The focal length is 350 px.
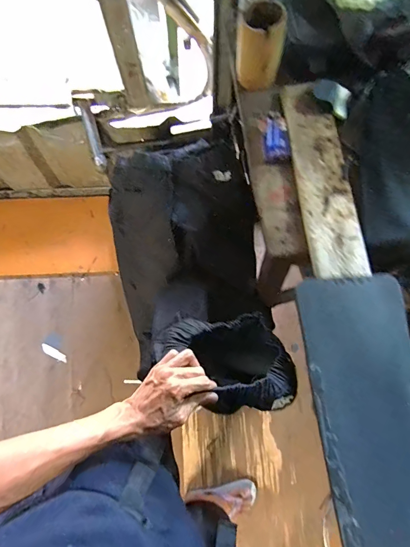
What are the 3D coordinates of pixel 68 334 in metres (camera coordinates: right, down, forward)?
(-0.584, 0.261, 1.485)

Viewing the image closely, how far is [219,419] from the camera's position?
133.2 centimetres

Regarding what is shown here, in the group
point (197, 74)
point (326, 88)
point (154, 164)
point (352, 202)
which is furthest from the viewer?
point (197, 74)

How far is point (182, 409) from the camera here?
491 millimetres

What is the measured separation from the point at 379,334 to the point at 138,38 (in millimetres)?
1184

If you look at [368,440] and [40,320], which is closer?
[368,440]

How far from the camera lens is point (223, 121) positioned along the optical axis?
1118mm

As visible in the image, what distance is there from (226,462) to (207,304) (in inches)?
28.32

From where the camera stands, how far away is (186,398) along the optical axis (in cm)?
49.7

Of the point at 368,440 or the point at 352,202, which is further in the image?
the point at 352,202

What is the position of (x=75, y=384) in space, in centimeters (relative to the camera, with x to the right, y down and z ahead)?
(-53.6, 45.7, 143.3)

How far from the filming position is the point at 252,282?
964 mm

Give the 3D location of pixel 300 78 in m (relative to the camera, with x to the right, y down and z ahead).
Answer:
(0.210, -0.426, 0.761)

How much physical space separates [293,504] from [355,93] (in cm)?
133.2

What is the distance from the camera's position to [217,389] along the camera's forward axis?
50.7 cm

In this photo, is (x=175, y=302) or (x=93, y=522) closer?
(x=93, y=522)

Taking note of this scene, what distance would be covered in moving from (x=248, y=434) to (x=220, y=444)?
112 mm

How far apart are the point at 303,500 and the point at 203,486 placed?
368 mm

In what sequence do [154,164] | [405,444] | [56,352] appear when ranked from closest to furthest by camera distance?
[405,444] → [154,164] → [56,352]

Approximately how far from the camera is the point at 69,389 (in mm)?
1424

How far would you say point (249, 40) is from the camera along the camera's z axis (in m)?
0.677

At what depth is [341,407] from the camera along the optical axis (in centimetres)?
56.4

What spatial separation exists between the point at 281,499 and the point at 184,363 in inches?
41.96
